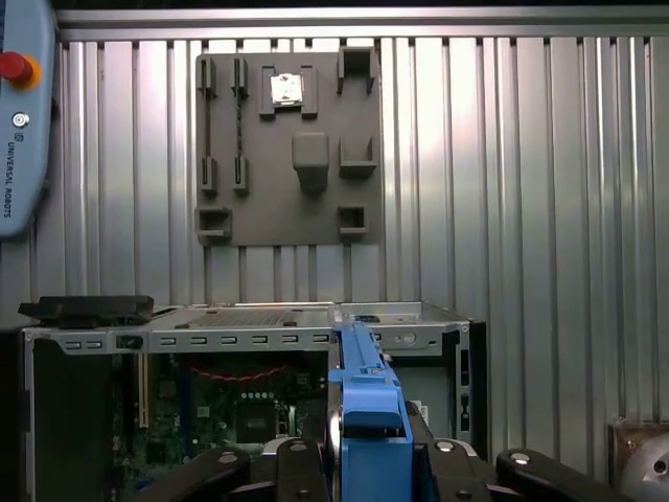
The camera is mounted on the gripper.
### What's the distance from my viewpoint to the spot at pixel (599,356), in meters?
That's 0.479 meters.

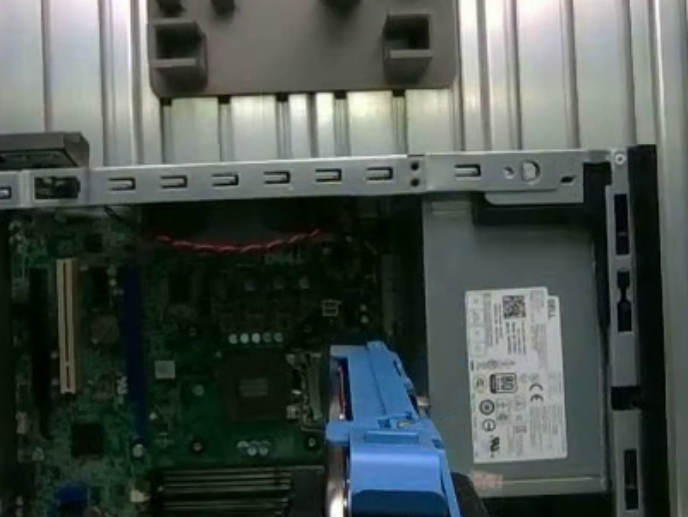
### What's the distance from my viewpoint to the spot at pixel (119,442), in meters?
That's 0.445 meters.

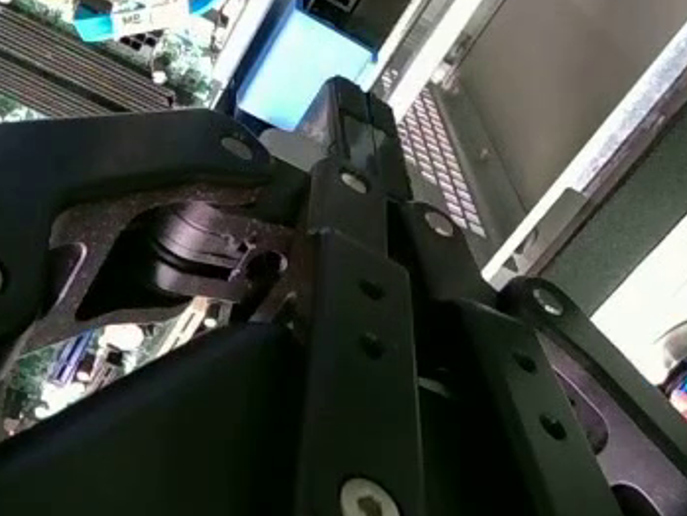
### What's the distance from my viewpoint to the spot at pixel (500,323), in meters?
That's 0.104 meters.

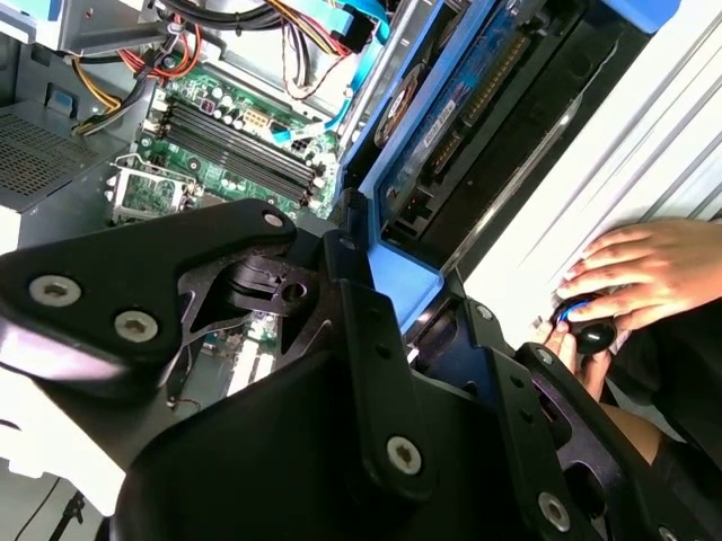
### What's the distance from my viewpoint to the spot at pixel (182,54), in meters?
That's 0.357 meters.

